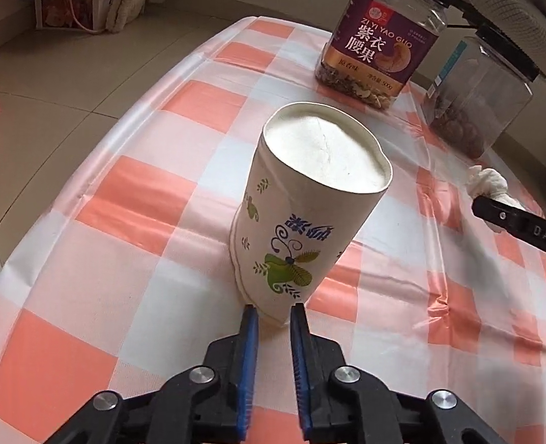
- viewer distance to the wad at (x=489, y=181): 22 cm
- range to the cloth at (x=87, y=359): 11 cm
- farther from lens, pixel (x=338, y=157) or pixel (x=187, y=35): pixel (x=187, y=35)
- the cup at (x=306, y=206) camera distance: 10 cm
